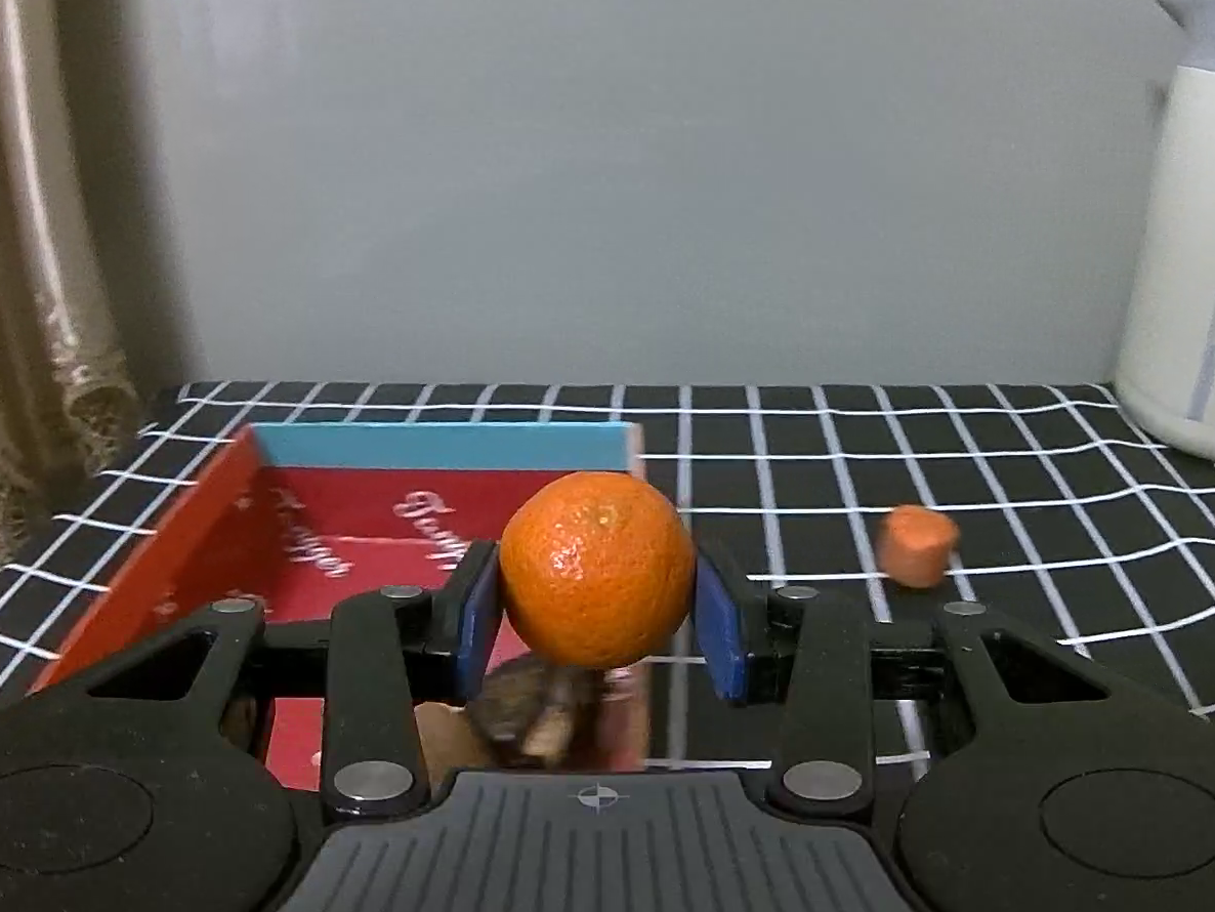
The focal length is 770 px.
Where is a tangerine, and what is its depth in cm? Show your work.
Pixel: (596, 556)
Opposite edges: (499, 570), (694, 570)
Size in the image = 694 - 499 = 195 px
Real size ≈ 3.4 cm
Distance from the camera = focal length · real size / size in the image = 770 · 3.4 / 195 = 13.4 cm
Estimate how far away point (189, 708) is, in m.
0.066
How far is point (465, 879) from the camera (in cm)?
4.8
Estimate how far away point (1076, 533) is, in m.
0.298
